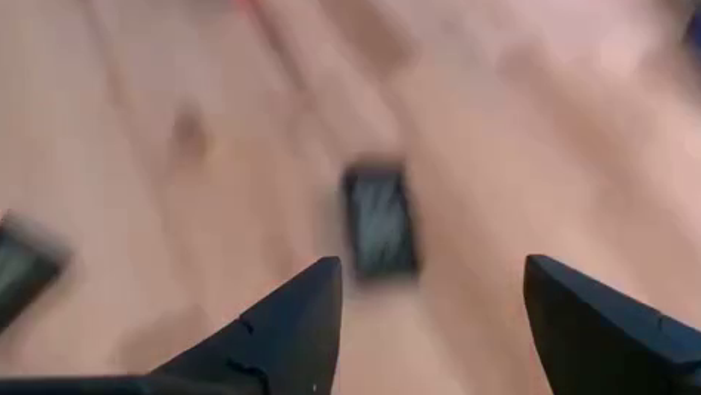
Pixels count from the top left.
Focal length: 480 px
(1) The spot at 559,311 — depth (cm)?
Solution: About 8.5 cm.
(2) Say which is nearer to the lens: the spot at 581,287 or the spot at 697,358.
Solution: The spot at 697,358.
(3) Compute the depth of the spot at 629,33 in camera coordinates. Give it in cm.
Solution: About 32.8 cm.
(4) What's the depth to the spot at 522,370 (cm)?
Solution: About 21.8 cm.
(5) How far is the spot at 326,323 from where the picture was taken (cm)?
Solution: About 8.9 cm.
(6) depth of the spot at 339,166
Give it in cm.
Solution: About 27.5 cm.
